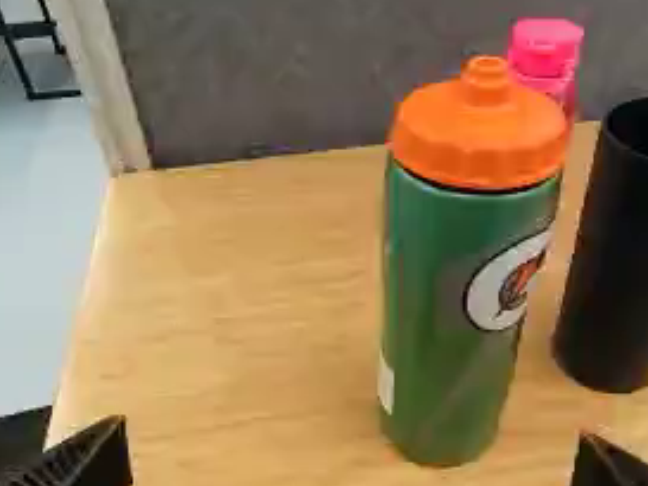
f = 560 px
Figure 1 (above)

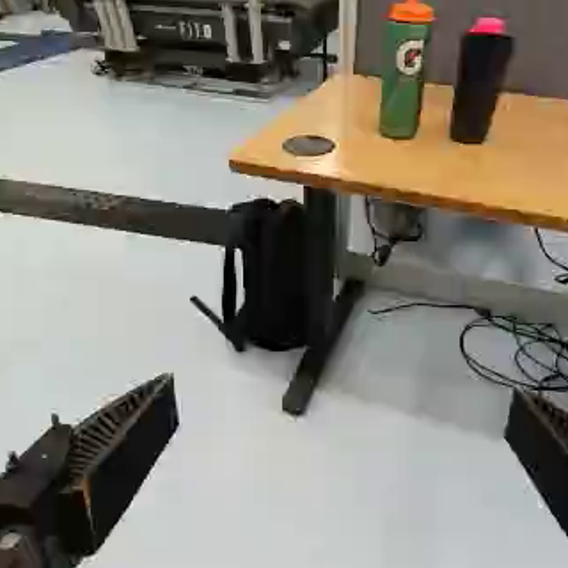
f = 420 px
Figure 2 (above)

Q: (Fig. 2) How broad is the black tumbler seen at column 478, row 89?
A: Around 0.077 m, I'd say.
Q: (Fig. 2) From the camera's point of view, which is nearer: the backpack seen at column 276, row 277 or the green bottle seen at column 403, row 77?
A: Pretty sure it's the green bottle.
